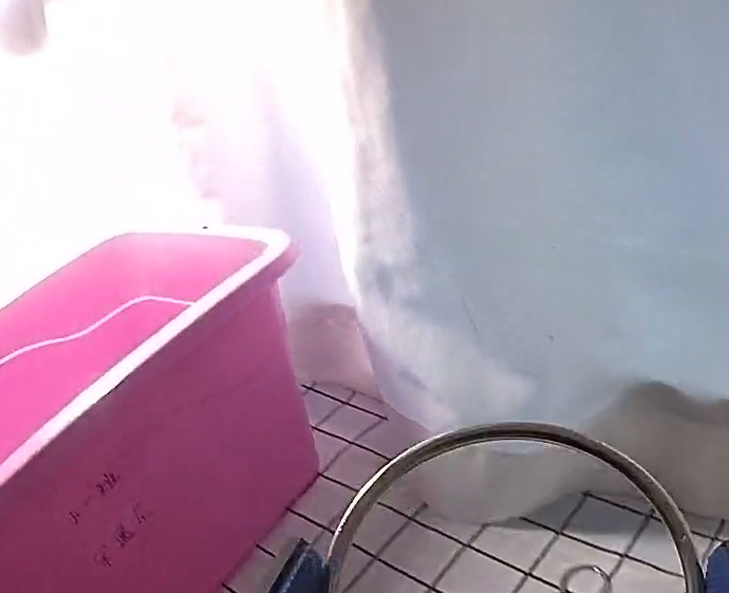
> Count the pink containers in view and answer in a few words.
One pink container
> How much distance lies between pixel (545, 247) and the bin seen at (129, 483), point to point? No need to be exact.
26 centimetres or so.
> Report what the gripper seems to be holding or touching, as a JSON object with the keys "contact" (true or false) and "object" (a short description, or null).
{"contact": true, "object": "round, see-through item with a metallic rim"}
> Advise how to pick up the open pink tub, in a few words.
Grip its rim and keep it level
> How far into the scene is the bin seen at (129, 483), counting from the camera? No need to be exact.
It's roughly 34 centimetres from the lens.
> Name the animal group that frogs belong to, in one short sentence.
Frogs are amphibians.
